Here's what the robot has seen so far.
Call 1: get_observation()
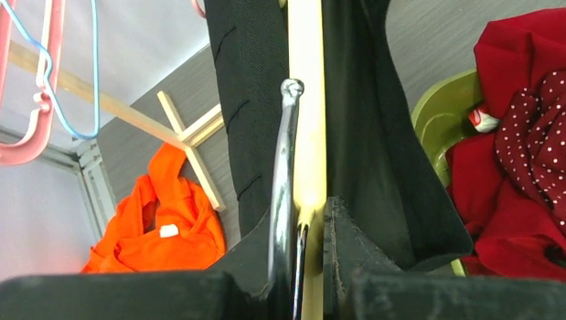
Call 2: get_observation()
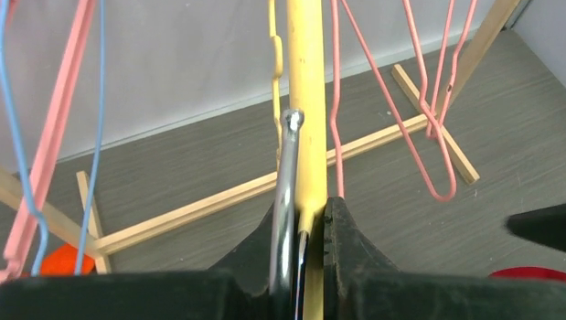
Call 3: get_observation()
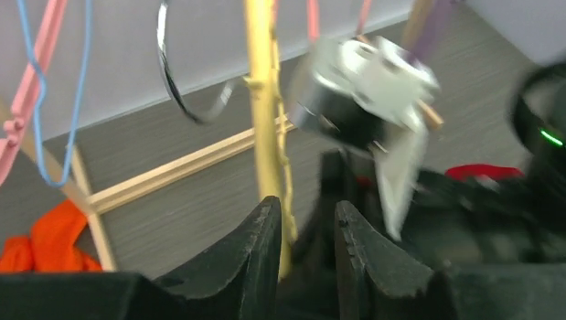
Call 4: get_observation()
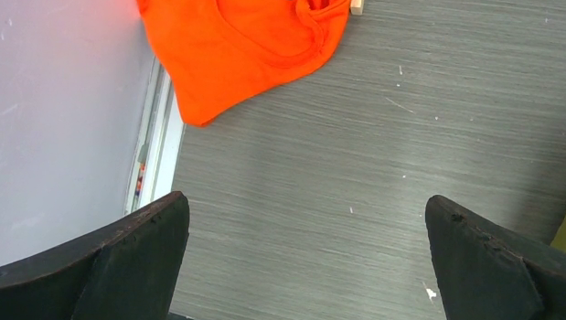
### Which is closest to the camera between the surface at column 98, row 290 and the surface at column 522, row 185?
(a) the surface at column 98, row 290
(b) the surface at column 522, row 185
a

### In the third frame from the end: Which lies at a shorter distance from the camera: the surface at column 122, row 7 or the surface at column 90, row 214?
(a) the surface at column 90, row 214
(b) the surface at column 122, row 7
b

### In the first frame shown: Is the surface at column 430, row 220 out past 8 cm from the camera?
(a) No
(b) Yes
b

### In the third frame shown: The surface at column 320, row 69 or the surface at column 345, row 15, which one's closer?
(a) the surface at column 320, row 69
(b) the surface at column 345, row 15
a

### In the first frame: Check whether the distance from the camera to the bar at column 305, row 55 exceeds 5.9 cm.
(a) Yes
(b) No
a

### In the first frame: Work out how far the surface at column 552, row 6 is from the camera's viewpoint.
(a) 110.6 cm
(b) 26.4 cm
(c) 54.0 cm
c

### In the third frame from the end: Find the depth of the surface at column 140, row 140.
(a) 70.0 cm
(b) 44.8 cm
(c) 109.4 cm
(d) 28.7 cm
a

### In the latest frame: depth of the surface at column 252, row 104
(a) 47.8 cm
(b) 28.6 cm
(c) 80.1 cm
a

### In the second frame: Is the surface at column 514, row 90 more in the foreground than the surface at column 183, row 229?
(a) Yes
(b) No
b

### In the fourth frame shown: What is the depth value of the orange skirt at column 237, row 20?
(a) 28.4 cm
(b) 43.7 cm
b

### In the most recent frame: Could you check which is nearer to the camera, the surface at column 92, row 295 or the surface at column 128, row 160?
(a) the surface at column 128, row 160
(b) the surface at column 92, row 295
b

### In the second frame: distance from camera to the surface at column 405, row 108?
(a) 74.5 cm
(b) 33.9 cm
a

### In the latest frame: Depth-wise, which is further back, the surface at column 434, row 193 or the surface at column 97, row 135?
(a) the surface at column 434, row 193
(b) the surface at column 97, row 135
b

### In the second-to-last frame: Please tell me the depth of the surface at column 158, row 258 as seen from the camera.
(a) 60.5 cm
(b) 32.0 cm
a

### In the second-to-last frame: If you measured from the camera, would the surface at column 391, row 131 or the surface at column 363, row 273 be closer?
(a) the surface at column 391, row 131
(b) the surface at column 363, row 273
b

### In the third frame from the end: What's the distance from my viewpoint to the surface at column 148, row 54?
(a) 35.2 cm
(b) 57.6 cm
b

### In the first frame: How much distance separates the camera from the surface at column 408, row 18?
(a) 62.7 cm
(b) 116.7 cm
a

